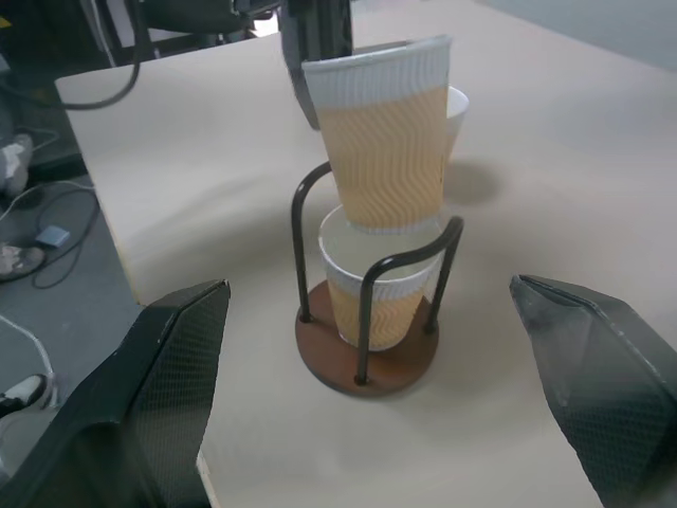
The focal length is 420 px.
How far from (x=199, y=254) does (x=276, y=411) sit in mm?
166

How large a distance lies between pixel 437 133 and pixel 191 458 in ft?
0.54

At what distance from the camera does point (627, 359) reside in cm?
6.5

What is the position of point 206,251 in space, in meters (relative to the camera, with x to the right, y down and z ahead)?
(-0.114, -0.002, 0.376)

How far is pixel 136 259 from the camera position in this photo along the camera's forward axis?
368 mm

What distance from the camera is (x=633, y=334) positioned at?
0.07m

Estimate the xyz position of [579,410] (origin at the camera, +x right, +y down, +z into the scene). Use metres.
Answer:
(0.045, 0.029, 0.075)

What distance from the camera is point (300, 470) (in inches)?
9.67

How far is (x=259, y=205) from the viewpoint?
0.42m

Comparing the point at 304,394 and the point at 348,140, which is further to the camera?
the point at 304,394

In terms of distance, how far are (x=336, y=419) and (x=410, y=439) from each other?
0.05m

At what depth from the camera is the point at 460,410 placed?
0.878 ft

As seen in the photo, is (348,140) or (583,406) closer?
(583,406)

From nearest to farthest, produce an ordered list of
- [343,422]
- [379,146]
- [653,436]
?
[653,436] < [379,146] < [343,422]

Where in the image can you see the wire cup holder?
(364, 355)

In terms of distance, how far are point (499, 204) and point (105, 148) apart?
0.45 m

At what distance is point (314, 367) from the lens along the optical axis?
0.29m

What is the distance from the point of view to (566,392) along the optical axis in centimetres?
7.9
